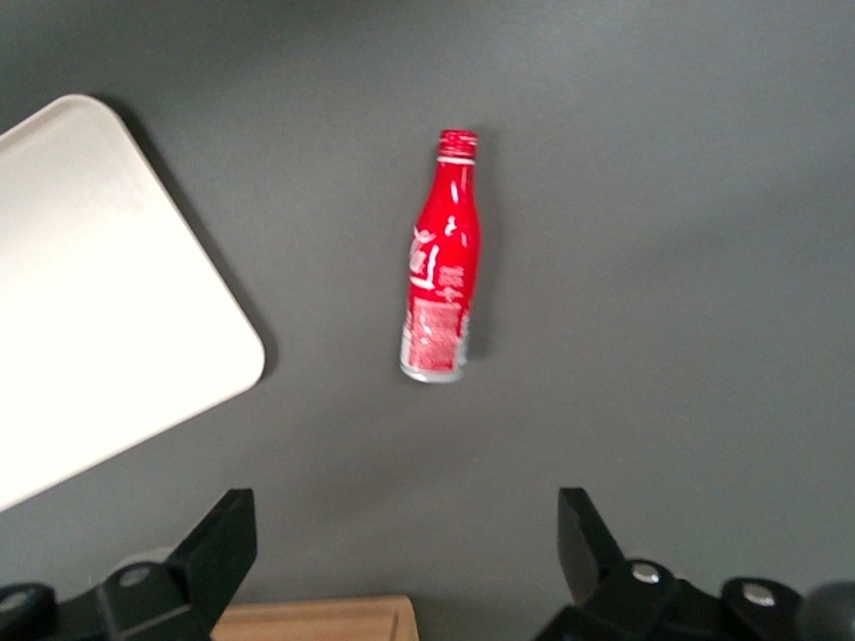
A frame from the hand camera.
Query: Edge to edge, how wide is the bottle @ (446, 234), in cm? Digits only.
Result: 5.0
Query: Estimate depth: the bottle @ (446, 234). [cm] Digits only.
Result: 37.2
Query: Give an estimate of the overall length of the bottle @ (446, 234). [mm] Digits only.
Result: 187
